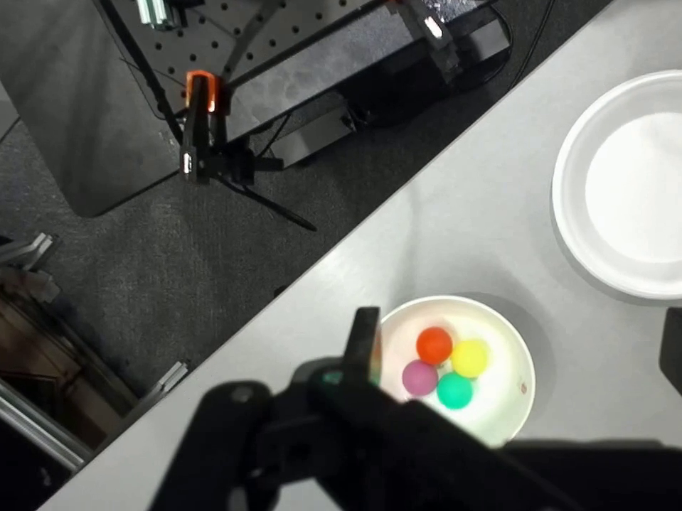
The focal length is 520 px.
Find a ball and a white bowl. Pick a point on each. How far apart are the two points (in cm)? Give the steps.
Ball: at (434, 346), depth ≈ 54.4 cm
White bowl: at (506, 362), depth ≈ 54.7 cm
Difference in the image plane ≈ 7.8 cm
Depth difference = 54.7 - 54.4 = 0.3 cm
Distance = √(difference in the image plane² + depth difference²) = √(7.8² + 0.3²) = 7.8 cm
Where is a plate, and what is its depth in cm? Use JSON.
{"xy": [665, 189], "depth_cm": 52.9}
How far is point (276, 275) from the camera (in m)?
1.400
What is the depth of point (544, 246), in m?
0.557
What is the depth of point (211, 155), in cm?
52.9
